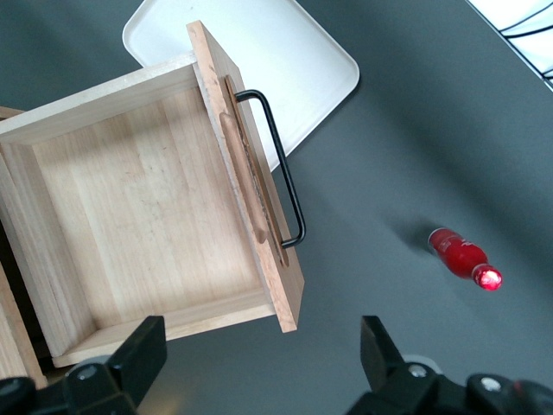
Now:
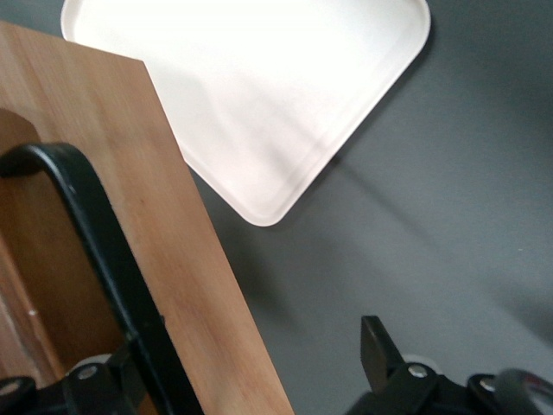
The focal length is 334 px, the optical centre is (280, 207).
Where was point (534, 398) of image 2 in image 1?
on the gripper
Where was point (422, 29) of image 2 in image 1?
[355, 79]
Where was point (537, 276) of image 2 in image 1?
[402, 209]
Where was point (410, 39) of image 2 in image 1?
[349, 83]
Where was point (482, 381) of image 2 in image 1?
on the gripper
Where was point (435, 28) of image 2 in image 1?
[361, 79]
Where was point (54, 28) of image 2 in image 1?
[113, 32]
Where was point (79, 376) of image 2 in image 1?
on the gripper
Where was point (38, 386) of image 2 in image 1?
on the gripper
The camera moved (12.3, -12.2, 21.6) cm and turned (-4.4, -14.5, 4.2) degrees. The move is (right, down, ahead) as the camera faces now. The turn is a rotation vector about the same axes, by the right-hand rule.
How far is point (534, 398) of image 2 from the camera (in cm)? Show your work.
Match in image 1: it moves with the camera, so can't triangulate
Estimated depth ≈ 8.3 cm
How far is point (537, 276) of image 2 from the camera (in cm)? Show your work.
Match in image 1: (402, 209)
Lens distortion: small
Without the rotation = (402, 209) rotated by (4.4, 14.5, -4.2) degrees = (510, 168)
Parallax in y = 168 - 276 = -108 px
Pixels from centre = 168 - 207 = -39 px
Depth = (focal length · move down - pixels from centre · move ahead) / parallax = (334 · (-12.2) - (-39) · 21.6) / (-108) = (-4074.8 - (-842.4)) / (-108) = -3232.4 / (-108) = 29.9 cm
